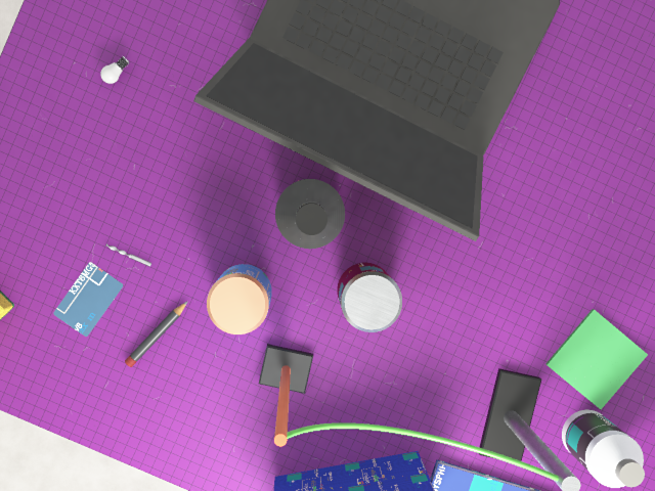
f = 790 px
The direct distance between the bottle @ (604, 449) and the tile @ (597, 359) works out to 14.1cm.
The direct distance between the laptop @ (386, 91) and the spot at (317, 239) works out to 28.2cm.
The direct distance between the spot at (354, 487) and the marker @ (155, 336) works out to 32.2cm.
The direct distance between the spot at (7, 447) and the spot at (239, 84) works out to 121.7cm.
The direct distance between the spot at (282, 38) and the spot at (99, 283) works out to 39.9cm.
